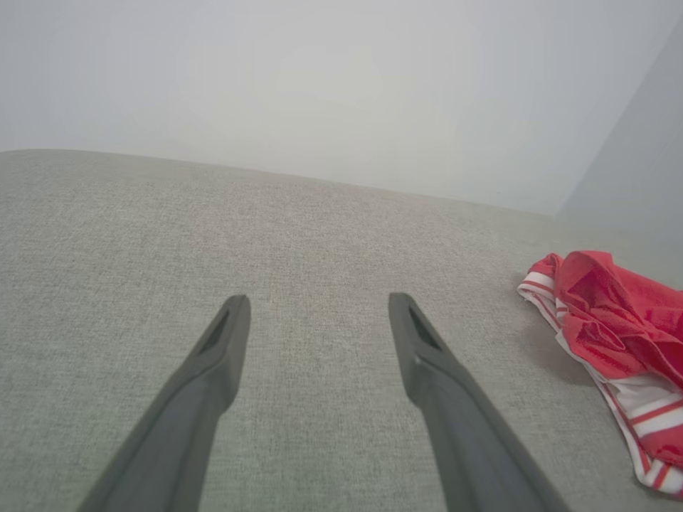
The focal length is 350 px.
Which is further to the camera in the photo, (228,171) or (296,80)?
(296,80)

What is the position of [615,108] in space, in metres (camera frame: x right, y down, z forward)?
(0.513, -0.278, 0.652)

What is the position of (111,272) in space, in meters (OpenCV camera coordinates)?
(-0.159, 0.011, 0.230)

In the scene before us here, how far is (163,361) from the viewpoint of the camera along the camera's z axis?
187 mm

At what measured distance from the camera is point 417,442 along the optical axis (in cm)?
18.7

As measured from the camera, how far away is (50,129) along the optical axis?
52.4 cm

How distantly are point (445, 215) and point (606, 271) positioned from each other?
182mm

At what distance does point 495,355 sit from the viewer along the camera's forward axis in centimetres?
24.1

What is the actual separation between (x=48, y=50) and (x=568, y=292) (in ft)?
2.329

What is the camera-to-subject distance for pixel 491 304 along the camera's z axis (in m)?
0.281

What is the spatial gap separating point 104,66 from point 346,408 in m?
0.595

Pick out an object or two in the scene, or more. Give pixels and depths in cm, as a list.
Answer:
- garment (659, 370): 21.5 cm

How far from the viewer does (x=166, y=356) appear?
0.190 metres

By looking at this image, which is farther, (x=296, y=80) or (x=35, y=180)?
(x=296, y=80)

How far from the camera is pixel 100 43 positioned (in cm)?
46.9

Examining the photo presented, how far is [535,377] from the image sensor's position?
0.770 ft

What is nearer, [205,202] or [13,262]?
[13,262]

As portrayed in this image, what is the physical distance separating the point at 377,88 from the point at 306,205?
0.325m
